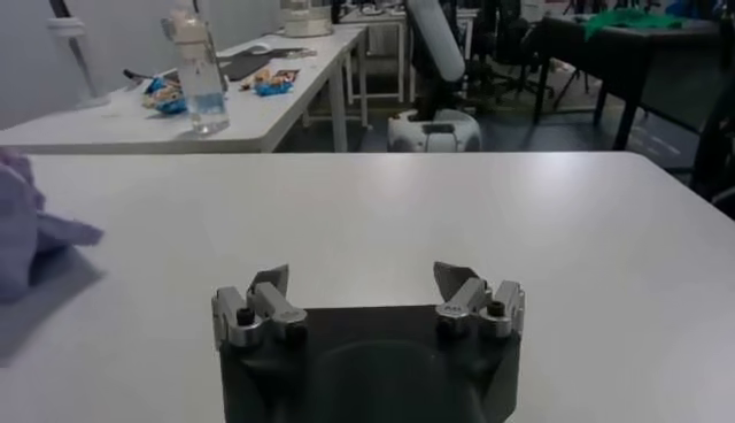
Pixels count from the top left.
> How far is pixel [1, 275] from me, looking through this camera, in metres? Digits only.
0.324
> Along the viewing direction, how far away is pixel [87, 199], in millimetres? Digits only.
506
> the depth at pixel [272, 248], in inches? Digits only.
15.5
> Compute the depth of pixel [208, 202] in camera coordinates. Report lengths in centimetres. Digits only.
48.1
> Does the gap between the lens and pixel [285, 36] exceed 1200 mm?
Yes
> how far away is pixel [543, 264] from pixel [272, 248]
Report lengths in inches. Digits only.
10.5
